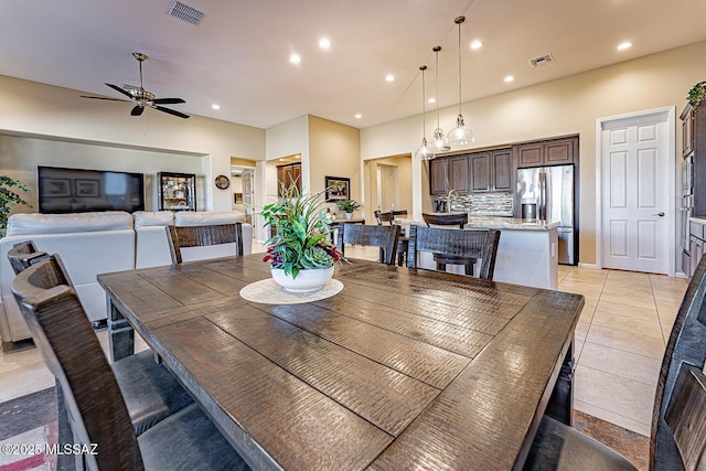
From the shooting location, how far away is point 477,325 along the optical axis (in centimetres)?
88

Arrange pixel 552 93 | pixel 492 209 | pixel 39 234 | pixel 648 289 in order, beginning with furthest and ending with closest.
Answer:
pixel 492 209, pixel 552 93, pixel 648 289, pixel 39 234

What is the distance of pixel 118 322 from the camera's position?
1.50m

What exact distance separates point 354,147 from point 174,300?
7.08 metres

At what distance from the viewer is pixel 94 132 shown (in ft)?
18.0

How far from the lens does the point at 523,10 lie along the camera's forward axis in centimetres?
331

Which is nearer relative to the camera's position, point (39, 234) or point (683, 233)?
point (39, 234)

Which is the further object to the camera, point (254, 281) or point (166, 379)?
point (254, 281)

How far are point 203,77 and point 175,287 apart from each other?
4.64m

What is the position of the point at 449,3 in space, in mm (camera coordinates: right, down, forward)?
(974, -2337, 3188)

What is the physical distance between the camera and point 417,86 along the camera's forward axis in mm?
5332

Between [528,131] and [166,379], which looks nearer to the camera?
[166,379]

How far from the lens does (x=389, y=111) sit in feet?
21.8

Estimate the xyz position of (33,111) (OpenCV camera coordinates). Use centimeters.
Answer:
(-497, -192, 491)

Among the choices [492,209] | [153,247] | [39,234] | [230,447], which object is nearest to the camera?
[230,447]

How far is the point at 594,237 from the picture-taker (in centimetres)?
495

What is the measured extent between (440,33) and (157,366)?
4244 mm

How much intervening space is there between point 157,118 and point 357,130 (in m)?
4.30

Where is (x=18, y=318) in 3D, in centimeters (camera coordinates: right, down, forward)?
(-255, 63, 240)

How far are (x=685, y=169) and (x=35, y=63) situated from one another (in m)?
8.64

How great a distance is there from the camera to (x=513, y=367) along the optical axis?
0.66 meters

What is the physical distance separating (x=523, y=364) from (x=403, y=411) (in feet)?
1.03

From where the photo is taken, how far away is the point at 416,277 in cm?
146
